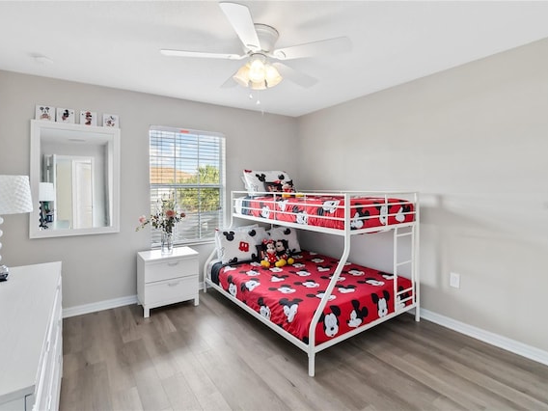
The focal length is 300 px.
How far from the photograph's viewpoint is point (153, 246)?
134 inches

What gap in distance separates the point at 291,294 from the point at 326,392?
77cm

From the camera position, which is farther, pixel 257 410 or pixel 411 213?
pixel 411 213

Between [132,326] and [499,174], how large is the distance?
11.3ft

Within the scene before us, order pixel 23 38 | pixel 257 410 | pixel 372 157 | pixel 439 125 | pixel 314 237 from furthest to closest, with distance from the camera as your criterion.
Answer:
pixel 314 237 → pixel 372 157 → pixel 439 125 → pixel 23 38 → pixel 257 410

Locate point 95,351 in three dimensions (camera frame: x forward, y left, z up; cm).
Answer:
(232, 142, -116)

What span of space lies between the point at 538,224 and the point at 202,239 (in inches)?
128

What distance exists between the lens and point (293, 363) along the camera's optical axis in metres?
2.20

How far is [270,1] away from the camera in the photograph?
168 centimetres

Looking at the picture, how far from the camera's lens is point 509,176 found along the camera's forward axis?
7.75ft

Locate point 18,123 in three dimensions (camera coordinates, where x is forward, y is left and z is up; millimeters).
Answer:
(2662, 2337, 746)

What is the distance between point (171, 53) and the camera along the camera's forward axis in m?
1.87

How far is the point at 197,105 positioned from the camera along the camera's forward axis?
361 cm

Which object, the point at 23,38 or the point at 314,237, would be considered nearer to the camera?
the point at 23,38

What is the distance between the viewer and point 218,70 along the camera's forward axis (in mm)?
2625

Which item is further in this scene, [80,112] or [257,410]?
[80,112]

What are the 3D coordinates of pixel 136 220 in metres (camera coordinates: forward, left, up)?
(3.26, 1.53, -0.17)

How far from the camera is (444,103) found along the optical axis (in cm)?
274

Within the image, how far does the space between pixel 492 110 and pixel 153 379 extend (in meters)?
3.30

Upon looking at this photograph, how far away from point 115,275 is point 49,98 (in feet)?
6.11

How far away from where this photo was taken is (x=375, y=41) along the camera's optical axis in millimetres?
2175

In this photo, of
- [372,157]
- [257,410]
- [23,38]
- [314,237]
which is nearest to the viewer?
[257,410]

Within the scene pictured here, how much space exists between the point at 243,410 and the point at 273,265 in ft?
5.66
